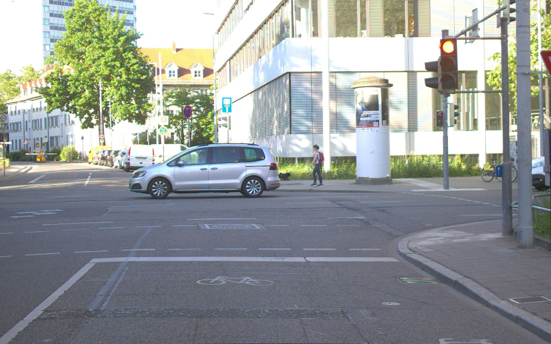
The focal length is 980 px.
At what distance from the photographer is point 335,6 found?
45.5 meters

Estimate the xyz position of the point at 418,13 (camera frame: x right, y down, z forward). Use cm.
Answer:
(789, -841, 5346)

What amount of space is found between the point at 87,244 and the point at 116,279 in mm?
4701

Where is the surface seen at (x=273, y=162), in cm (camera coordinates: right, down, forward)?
(-2, -19, 3086)

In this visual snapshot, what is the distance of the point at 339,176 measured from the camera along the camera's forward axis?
42.4 m

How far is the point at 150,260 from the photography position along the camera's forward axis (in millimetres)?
13617

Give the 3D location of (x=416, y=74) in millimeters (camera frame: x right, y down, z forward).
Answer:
(7292, -4758, 50147)

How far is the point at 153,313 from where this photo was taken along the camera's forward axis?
925 cm

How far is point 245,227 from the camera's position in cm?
1869

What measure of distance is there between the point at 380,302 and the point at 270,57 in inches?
2062

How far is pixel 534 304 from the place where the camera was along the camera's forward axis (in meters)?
9.76

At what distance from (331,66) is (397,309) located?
4027 cm

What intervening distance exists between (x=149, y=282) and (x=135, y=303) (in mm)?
1561

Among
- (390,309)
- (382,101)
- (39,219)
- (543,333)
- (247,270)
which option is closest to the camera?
(543,333)

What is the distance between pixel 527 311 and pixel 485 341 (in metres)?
1.43

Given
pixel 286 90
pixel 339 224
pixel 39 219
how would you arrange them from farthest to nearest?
pixel 286 90 → pixel 39 219 → pixel 339 224

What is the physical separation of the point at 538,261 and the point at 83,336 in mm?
6666

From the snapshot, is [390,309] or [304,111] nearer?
[390,309]

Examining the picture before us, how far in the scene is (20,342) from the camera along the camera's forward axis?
8.04 m

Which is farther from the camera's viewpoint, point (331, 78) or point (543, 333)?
point (331, 78)

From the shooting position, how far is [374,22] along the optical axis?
54.5 m

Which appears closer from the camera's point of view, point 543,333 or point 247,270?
point 543,333

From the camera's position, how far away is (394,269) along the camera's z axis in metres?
13.1
